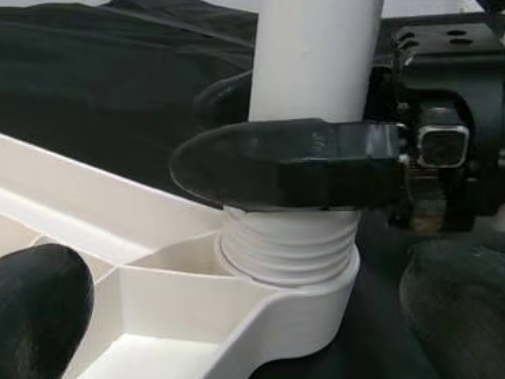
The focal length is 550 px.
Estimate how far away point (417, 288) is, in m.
0.094
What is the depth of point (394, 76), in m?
0.156
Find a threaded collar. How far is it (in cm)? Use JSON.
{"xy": [291, 248], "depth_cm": 17.6}
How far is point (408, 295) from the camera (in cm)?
9.8
